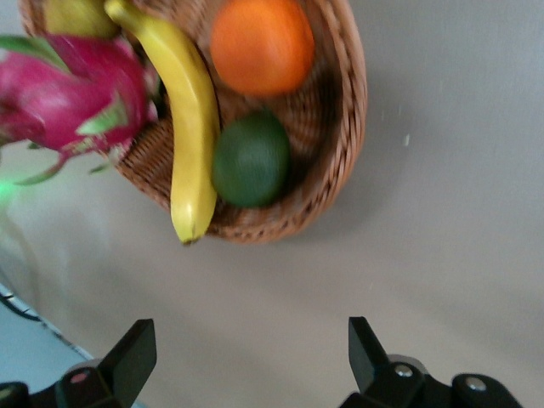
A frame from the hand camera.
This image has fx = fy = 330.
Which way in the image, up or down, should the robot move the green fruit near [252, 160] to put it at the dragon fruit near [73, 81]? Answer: Up
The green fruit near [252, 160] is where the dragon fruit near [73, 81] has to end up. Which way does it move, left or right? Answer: Right
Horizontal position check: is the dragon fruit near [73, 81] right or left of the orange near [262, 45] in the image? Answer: Left
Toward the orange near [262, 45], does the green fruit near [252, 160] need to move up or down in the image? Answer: Up
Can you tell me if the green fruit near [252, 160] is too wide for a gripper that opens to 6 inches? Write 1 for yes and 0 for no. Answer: 0
